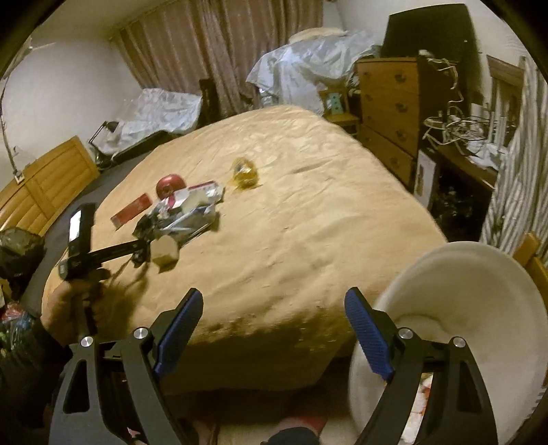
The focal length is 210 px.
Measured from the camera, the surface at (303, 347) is 0.23 m away.
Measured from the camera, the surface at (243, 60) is 1.81 m away.
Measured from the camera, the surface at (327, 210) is 0.30 m away.
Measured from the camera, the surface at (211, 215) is 0.34 m away.
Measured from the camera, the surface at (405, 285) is 0.17 m away.
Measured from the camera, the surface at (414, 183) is 1.01 m away.
